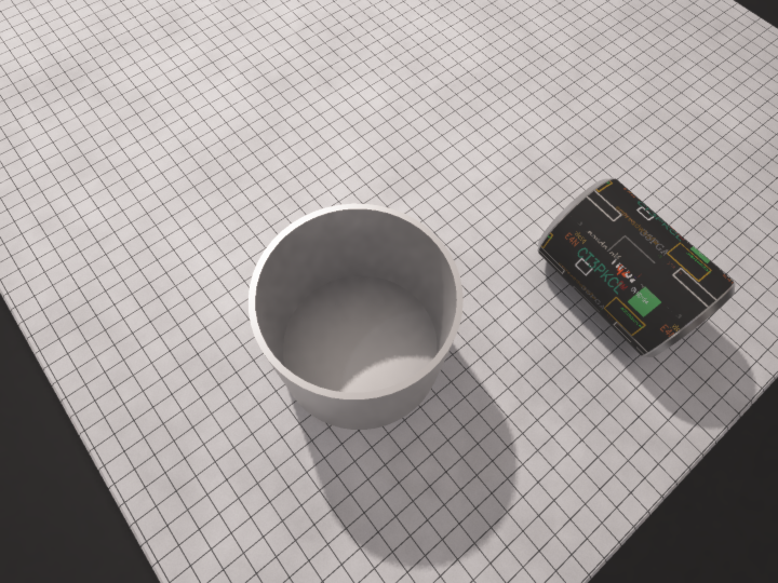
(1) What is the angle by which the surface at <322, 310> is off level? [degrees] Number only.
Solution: 0
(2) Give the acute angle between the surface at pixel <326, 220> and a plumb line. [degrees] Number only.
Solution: 0
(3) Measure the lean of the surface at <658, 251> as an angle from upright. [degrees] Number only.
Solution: 84
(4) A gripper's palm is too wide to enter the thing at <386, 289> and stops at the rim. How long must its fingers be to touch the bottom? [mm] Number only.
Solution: 89
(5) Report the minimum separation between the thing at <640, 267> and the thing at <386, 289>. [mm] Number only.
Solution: 86
